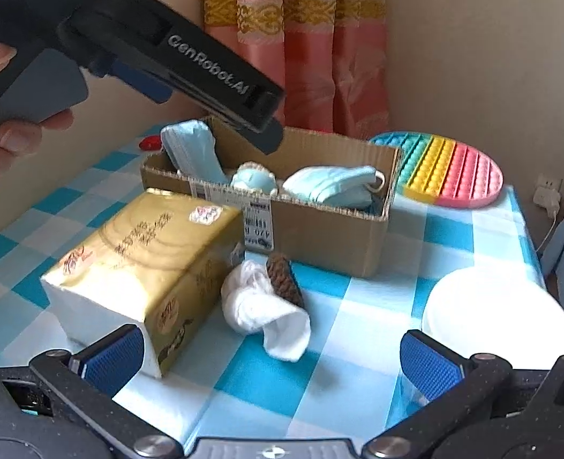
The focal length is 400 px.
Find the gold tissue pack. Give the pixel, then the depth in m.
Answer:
[148,264], 0.249 m

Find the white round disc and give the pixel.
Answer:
[499, 318]

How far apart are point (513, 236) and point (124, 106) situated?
22.03 inches

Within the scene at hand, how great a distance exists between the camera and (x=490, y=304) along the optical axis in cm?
21.1

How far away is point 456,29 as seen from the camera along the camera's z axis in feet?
3.099

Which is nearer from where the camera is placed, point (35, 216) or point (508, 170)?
point (35, 216)

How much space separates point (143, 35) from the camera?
120 millimetres

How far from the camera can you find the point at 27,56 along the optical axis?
121 millimetres

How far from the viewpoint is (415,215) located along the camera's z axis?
1.395 ft

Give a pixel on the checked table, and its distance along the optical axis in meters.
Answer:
(464, 240), 0.387 meters

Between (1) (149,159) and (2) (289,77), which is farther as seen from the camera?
(2) (289,77)

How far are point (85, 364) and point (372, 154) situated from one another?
36.5 cm

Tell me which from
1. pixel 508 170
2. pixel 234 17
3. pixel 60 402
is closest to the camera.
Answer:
pixel 60 402

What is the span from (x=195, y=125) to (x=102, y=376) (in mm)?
325

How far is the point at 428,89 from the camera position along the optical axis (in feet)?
3.510

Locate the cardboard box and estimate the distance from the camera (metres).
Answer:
(320,227), 0.318 metres

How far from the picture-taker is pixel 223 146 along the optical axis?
465 millimetres

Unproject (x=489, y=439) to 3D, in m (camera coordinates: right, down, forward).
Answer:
(0.034, 0.034, 0.053)

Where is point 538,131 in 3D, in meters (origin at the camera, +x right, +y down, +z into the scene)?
(0.770, -0.297, 0.996)

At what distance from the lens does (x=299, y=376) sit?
253 mm

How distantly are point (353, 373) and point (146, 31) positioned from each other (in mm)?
234
